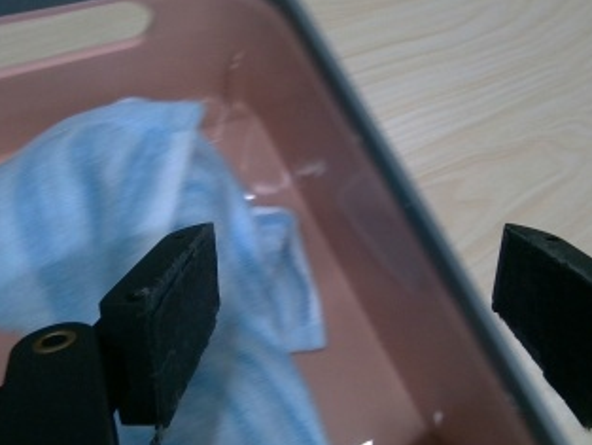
<question>cloth visible?</question>
<answer>Yes</answer>
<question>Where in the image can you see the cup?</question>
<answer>I don't see any cup in this image.</answer>
